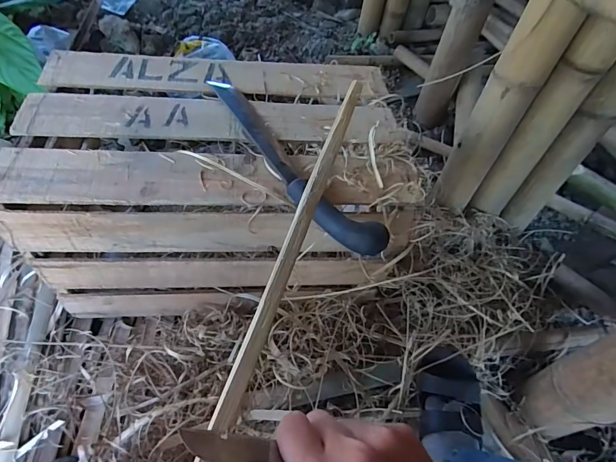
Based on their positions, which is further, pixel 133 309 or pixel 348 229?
pixel 133 309

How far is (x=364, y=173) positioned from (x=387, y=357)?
0.332m

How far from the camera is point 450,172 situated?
865 millimetres

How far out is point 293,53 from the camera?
1.392 m

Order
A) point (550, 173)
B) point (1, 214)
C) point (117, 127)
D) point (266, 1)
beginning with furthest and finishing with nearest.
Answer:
point (266, 1), point (550, 173), point (117, 127), point (1, 214)

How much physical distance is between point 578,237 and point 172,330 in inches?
41.98

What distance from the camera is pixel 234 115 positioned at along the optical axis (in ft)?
1.953

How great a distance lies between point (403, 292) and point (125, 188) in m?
0.531

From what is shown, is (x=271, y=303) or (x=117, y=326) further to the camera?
(x=117, y=326)

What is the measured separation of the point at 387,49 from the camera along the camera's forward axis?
1.429 m

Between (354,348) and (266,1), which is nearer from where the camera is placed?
(354,348)

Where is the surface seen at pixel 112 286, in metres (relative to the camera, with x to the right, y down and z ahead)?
(-0.341, 0.097, 0.640)

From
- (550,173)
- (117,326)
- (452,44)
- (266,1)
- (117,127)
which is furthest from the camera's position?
(266,1)

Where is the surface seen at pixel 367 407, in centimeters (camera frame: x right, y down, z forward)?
(9.7, 29.7, 66.5)

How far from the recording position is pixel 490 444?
66.0cm

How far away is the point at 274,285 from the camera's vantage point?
0.260m

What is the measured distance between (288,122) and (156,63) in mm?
268

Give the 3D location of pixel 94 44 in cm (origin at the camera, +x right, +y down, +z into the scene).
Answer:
(-73.4, -64.1, 125.5)

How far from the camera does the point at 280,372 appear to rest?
2.126ft

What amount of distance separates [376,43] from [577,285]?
1034 mm

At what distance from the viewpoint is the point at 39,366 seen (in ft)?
2.178

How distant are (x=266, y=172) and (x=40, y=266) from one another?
0.389 m

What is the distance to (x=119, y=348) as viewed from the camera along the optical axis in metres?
0.689
